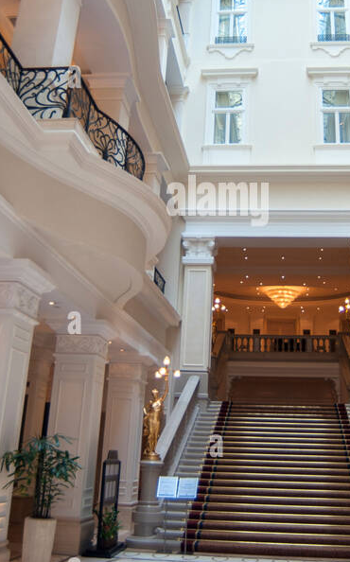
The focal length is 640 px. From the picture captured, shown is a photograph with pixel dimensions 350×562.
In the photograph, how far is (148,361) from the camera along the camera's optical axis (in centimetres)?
1340

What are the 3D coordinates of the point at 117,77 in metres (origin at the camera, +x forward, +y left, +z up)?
(10.19, 0.91, 3.32)

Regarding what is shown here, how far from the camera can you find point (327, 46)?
17652mm

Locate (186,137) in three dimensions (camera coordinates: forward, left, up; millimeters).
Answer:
(17298, -348, 3978)

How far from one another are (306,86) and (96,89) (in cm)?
914

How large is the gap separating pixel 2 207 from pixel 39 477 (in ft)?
9.83

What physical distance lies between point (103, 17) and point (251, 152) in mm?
8869

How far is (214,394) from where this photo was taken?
56.4 feet

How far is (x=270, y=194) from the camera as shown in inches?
661

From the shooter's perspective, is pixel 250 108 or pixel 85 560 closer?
pixel 85 560

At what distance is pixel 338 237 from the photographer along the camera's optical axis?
16326 mm

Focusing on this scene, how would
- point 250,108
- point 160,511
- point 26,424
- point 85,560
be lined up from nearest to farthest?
point 85,560 → point 160,511 → point 26,424 → point 250,108

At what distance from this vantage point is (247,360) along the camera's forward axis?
20.3 m

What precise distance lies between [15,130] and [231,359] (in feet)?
48.3

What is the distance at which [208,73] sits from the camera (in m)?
17.8

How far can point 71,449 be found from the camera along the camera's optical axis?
9.58 m

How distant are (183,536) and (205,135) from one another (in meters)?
10.8

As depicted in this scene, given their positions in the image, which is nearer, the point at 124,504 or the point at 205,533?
the point at 205,533

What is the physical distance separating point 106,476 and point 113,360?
3.27m

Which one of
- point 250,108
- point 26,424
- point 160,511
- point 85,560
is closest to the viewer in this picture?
point 85,560

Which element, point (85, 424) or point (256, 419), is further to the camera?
point (256, 419)

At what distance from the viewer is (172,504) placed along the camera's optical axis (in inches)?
438

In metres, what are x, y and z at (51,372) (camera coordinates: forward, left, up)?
(15.32, 2.86, -2.10)
